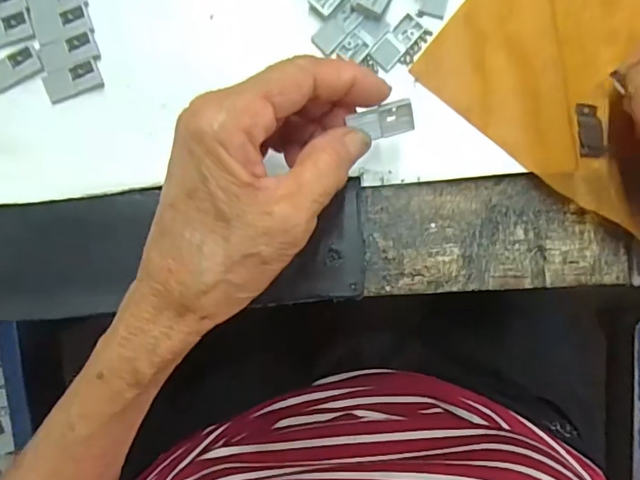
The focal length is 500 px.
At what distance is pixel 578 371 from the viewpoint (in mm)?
1003

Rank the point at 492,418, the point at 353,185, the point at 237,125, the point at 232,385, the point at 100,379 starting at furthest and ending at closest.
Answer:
the point at 232,385, the point at 492,418, the point at 353,185, the point at 100,379, the point at 237,125

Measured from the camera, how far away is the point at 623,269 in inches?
10.36

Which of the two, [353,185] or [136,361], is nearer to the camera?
[136,361]

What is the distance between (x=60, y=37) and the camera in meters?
0.250

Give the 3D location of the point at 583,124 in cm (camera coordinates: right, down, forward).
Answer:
(13.6, -5.9, 26.0)

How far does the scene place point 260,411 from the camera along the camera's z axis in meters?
0.311

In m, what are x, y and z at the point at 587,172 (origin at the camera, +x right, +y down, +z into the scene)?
(0.135, -0.034, 0.255)

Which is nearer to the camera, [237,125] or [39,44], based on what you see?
[237,125]

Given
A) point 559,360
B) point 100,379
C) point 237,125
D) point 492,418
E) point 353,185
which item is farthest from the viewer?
point 559,360

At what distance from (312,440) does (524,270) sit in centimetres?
14.7

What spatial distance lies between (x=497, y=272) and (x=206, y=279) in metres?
0.161

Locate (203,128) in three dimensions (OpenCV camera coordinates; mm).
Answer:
(-38, -36, 162)

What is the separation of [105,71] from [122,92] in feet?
0.042

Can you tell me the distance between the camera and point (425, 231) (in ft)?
0.857

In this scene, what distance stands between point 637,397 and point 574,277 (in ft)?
2.409

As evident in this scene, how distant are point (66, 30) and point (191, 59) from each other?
0.062 meters

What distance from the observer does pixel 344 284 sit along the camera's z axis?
0.249m

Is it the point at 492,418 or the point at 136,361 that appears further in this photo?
the point at 492,418

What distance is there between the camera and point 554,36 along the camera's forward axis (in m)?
0.257

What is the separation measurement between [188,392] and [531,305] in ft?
2.787

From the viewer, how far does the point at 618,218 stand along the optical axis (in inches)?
9.61

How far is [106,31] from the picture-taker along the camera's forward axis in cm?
25.2
